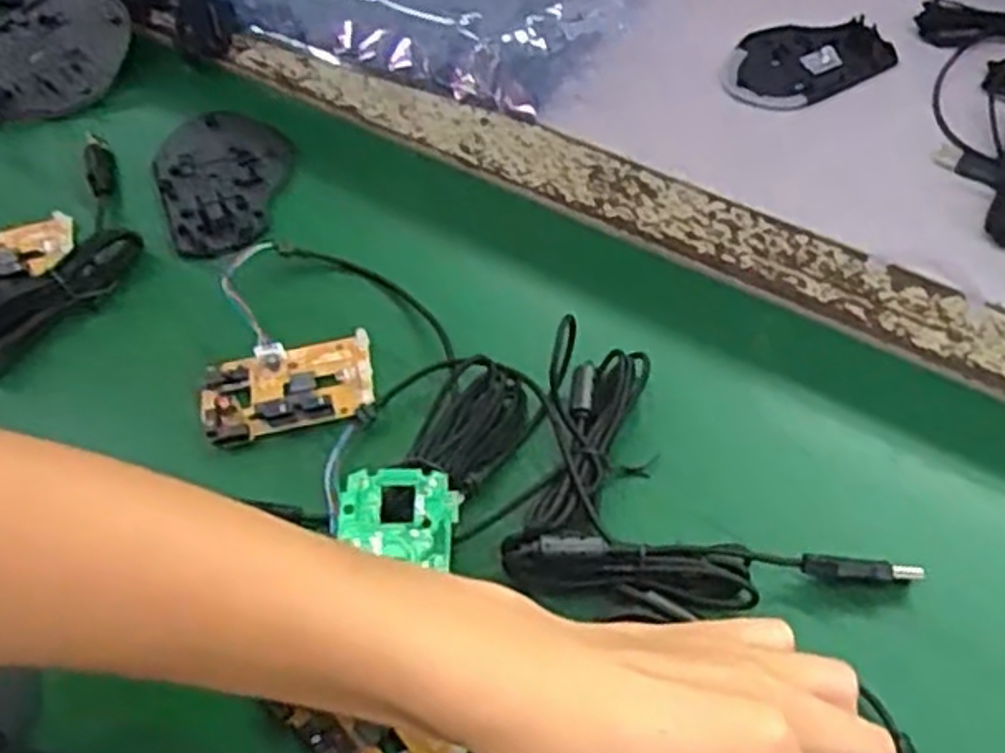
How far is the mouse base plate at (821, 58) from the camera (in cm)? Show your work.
Endpoints: (724, 75), (897, 53)
True size ≈ 10.7 cm
Size in pixels = sqrt((897 - 724)^2 + (75 - 53)^2) = 174 px
Focal length ≈ 970 px
Distance = focal length * true size / size in pixels = 970 * 10.7 / 174 = 59.6 cm
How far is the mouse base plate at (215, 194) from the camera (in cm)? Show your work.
Endpoints: (216, 111), (216, 259)
True size ≈ 8.3 cm
Size in pixels = 259 - 111 = 148 px
Distance = focal length * true size / size in pixels = 970 * 8.3 / 148 = 54.4 cm
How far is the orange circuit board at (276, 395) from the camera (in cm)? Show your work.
Endpoints: (199, 407), (373, 368)
True size ≈ 8.4 cm
Size in pixels = sqrt((373 - 199)^2 + (407 - 368)^2) = 178 px
Distance = focal length * true size / size in pixels = 970 * 8.4 / 178 = 45.8 cm
